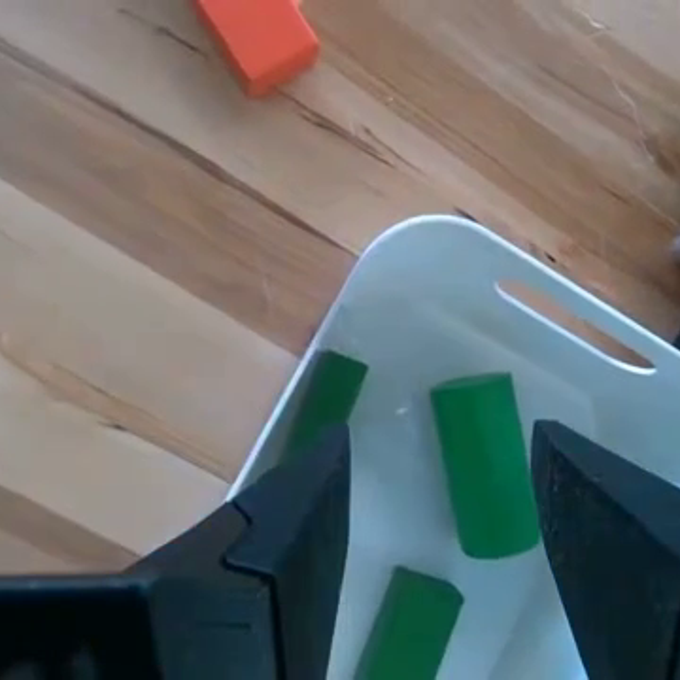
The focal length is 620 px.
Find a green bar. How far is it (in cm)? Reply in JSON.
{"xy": [422, 603], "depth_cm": 22.3}
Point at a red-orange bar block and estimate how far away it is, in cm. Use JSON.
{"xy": [261, 31], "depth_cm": 21.2}
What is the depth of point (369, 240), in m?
0.236
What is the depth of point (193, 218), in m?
0.221
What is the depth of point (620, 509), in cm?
7.3
